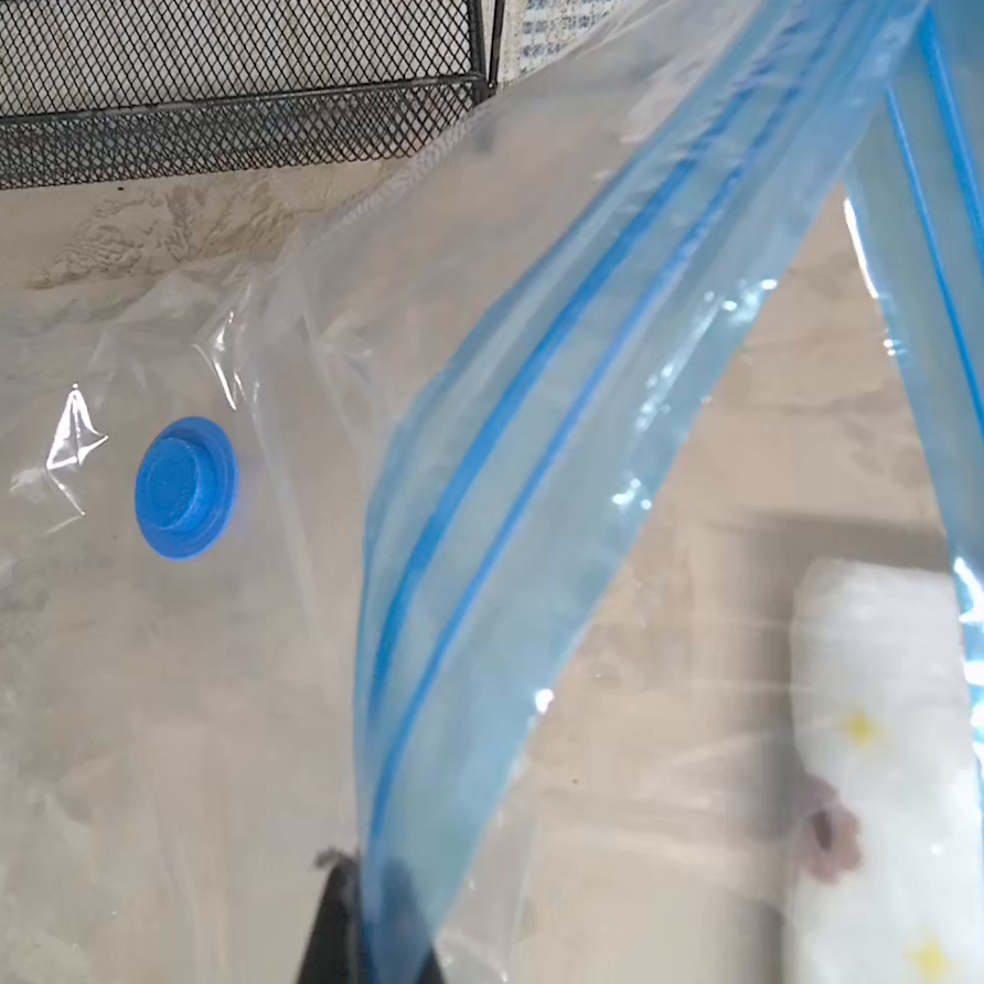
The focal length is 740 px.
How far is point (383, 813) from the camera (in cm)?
8.6
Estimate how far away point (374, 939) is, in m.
0.079
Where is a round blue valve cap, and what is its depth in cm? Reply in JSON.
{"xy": [190, 462], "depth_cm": 35.0}
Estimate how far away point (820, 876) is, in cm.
26.9
